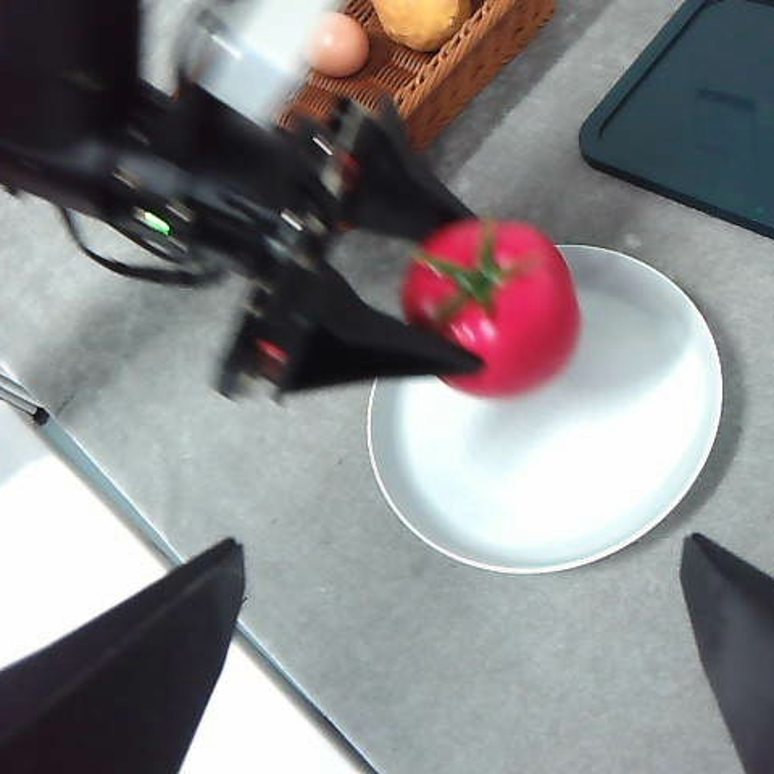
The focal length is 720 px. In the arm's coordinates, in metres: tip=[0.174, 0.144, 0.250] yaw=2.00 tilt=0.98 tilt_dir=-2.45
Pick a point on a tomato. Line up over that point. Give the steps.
Tomato: pixel (487, 282)
Where the gripper would land: (656, 728)
Gap right in the image: about -0.026 m
Gap up in the image: about 0.142 m
Image right, in the arm's axes = (cos(yaw), sin(yaw)) = (cos(2.00), sin(2.00)) = (-0.416, 0.909)
Image up, in the arm's axes = (-sin(yaw), cos(yaw)) = (-0.909, -0.416)
Move = gap right * image right + gap up * image up = -0.026 * (-0.416, 0.909) + 0.142 * (-0.909, -0.416) = (-0.118, -0.083) m
Target = tip + move = (0.174, 0.144) + (-0.118, -0.083) = (0.056, 0.061) m
Distance to move = sqrt((-0.118)^2 + (-0.083)^2) = 0.144 m
Lined up already (within 0.02 m)? 0.144 >= 0.02, so no
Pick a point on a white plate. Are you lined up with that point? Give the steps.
White plate: pixel (544, 479)
Where the gripper would land: (656, 728)
Gap right in the image: about -0.038 m
Gap up in the image: about 0.113 m
Image right, in the arm's axes = (cos(yaw), sin(yaw)) = (cos(2.00), sin(2.00)) = (-0.416, 0.909)
Image up, in the arm's axes = (-sin(yaw), cos(yaw)) = (-0.909, -0.416)
Move = gap right * image right + gap up * image up = -0.038 * (-0.416, 0.909) + 0.113 * (-0.909, -0.416) = (-0.087, -0.082) m
Target = tip + move = (0.174, 0.144) + (-0.087, -0.082) = (0.087, 0.062) m
Distance to move = sqrt((-0.087)^2 + (-0.082)^2) = 0.120 m
Lined up (within 0.02 m)? 0.120 >= 0.02, so no
